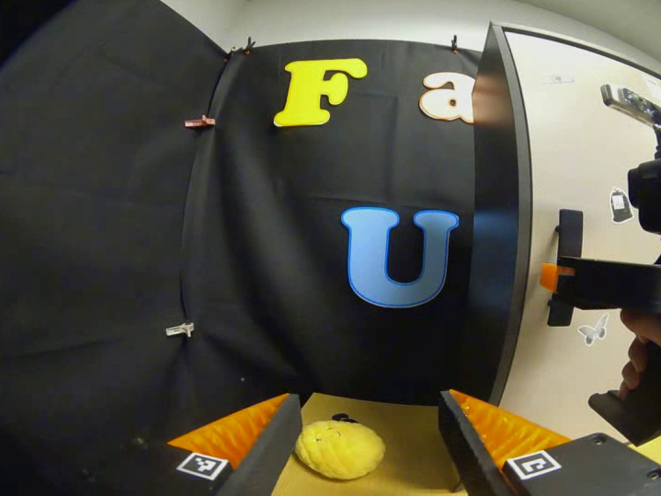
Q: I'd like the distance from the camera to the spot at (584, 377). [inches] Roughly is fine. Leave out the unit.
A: 9
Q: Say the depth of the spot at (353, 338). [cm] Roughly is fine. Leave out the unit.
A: 84
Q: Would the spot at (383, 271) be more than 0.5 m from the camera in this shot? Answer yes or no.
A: yes
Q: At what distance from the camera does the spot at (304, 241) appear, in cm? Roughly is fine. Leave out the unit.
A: 86
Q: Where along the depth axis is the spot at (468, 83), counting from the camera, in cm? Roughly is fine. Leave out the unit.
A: 75
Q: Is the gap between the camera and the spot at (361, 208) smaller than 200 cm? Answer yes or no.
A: yes
